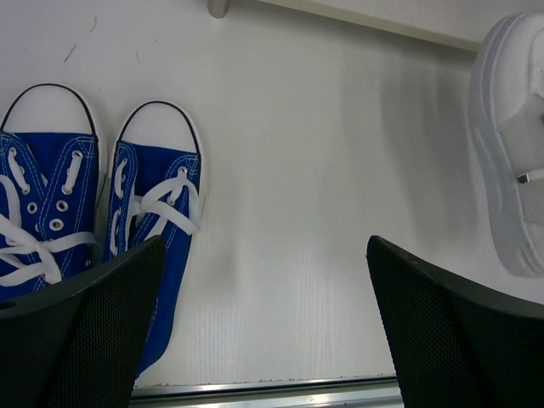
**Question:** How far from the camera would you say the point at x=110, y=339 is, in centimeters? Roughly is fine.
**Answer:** Its depth is about 10 cm.

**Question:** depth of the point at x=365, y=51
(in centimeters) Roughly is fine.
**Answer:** About 44 cm.

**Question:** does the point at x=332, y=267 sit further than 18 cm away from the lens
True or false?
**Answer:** True.

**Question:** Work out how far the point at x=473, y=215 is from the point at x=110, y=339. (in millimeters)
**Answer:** roughly 478 mm

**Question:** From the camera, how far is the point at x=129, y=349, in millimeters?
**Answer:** Close to 113 mm.

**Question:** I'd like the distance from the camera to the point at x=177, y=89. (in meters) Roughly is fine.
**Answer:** Maybe 0.36 m.

